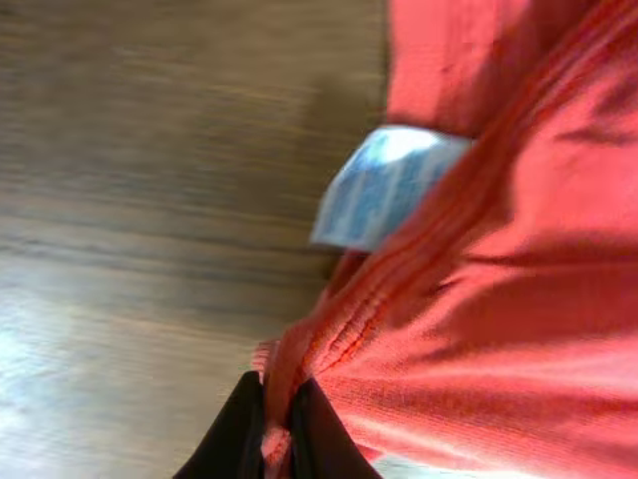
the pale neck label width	2.2 cm.
